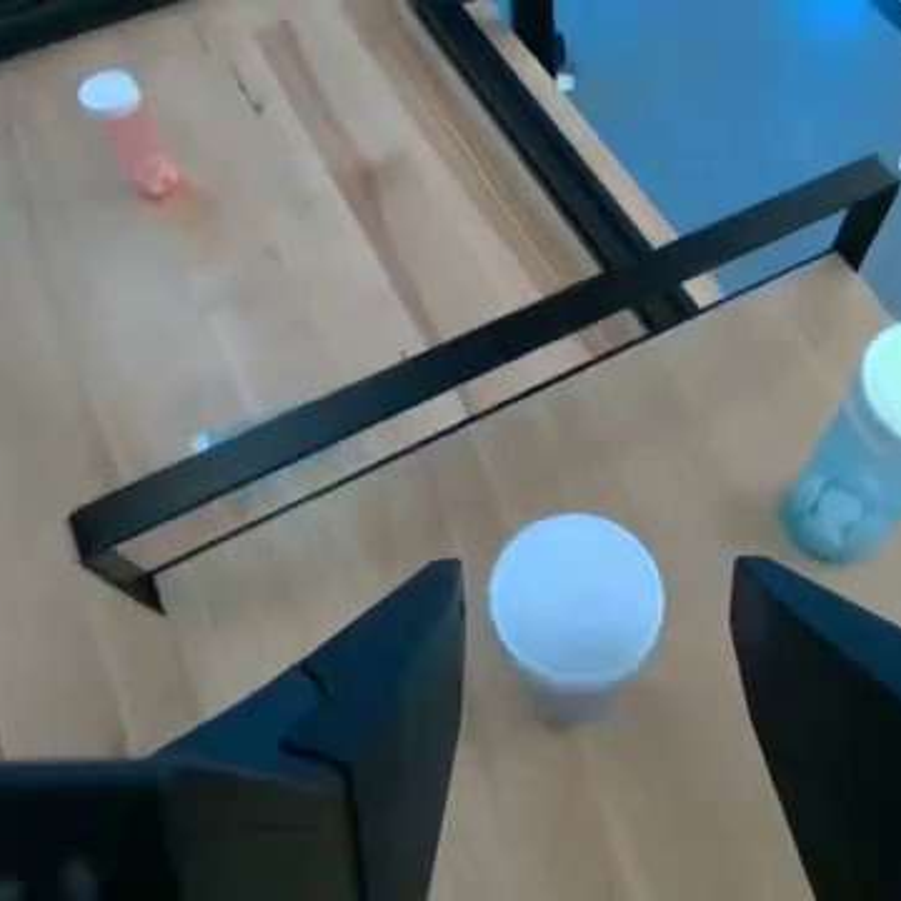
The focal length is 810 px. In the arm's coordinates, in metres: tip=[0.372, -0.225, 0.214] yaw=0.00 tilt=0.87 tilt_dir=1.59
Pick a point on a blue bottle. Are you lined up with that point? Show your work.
Blue bottle: at (889, 461)
Going straight down, the gripper lands at: (609, 616)
Error right in the picture: about 0.051 m
Error up in the picture: about 0.030 m
Picture right, in the arm's axes = (cos(yaw), sin(yaw)) = (cos(0.00), sin(0.00)) = (1.000, 0.000)
Picture up, in the arm's axes = (-sin(yaw), cos(yaw)) = (0.000, 1.000)
Move = error right * picture right + error up * picture up = 0.051 * (1.000, 0.000) + 0.030 * (0.000, 1.000) = (0.051, 0.030) m
New position = tip + move = (0.372, -0.225) + (0.051, 0.030) = (0.423, -0.195) m
Length of the move = sqrt(0.051^2 + 0.030^2) = 0.059 m
Lined up (within 0.02 m)? 0.059 >= 0.02, so no
